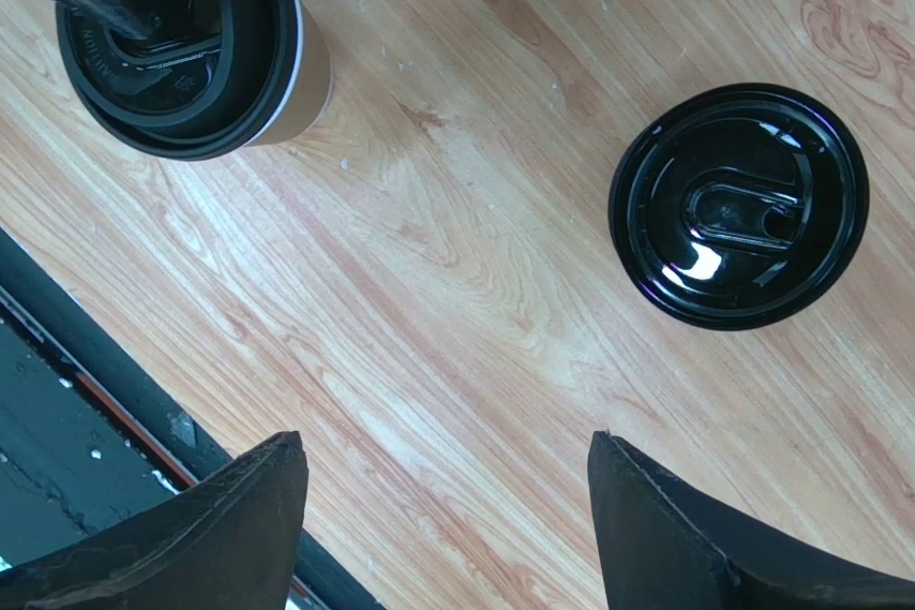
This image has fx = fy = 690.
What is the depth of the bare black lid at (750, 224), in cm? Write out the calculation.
Real span ≈ 8.8 cm
Edge pixels: (688, 100), (794, 312)
Span in pixels = √((794 - 688)² + (312 - 100)²) = 237 px
Depth = focal length × real span / span in pixels = 690 × 8.8 / 237 = 25.6 cm
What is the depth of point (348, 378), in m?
0.369
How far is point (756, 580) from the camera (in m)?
0.070
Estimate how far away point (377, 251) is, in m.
0.351
